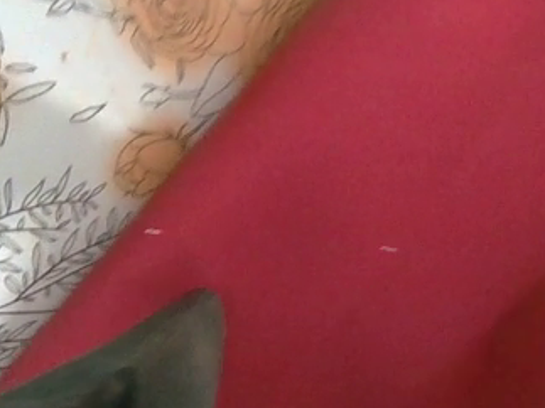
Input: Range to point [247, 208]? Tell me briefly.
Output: Its depth is about 0.167 m.
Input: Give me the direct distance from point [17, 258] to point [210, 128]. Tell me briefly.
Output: Somewhere around 0.056 m.
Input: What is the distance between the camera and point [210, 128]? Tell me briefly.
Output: The camera is 0.180 m from point [210, 128].
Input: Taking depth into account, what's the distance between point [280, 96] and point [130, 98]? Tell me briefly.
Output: Roughly 0.036 m in a straight line.
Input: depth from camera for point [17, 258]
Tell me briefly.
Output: Around 0.160 m.
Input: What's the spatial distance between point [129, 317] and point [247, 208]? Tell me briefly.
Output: I get 0.038 m.
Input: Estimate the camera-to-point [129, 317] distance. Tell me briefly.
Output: About 0.163 m from the camera.
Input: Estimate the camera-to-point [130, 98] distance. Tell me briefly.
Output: I'd say 0.166 m.
